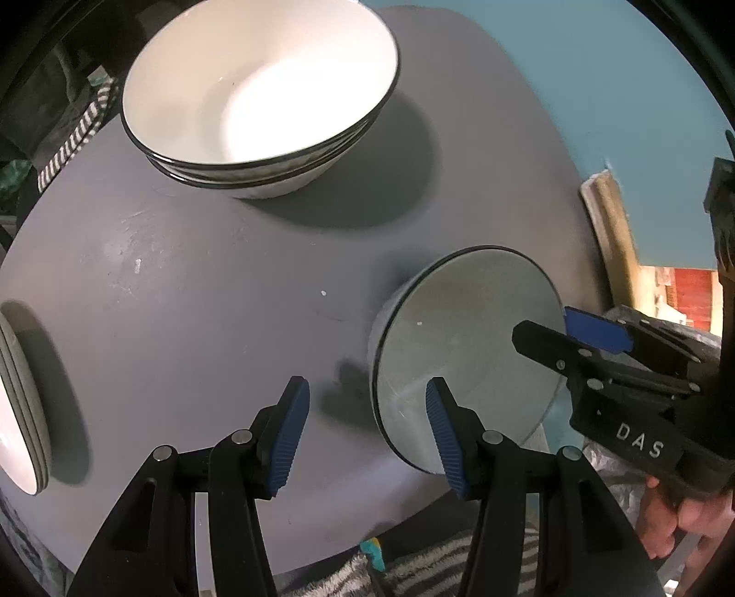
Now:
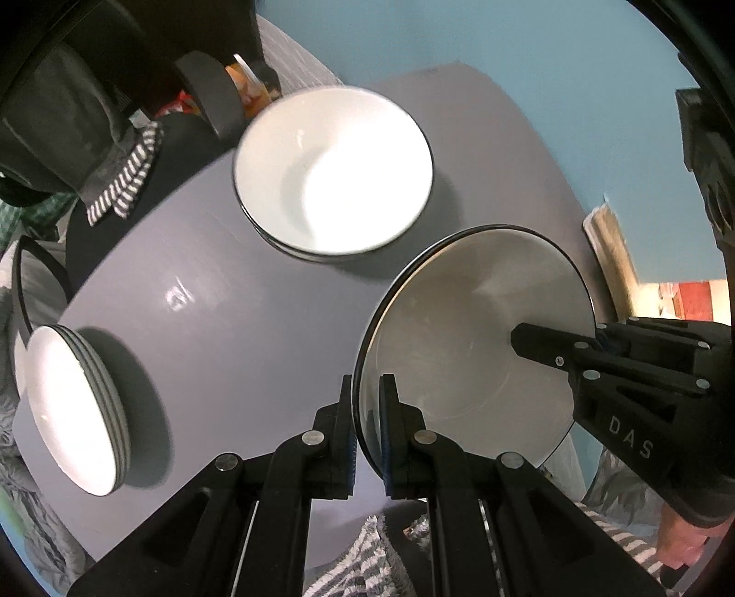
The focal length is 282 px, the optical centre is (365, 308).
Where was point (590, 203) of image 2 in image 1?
[589, 168]
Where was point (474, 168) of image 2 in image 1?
[456, 106]
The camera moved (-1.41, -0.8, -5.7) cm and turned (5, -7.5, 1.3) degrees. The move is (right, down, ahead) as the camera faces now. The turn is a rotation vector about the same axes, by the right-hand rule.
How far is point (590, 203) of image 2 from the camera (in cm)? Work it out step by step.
Match in image 1: (589, 168)
Lens distortion: too large to triangulate
Depth by eye ≈ 21.8 cm
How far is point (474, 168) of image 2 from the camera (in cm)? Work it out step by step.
Match in image 1: (456, 106)
Lens distortion: too large to triangulate
Depth by eye ≈ 21.7 cm
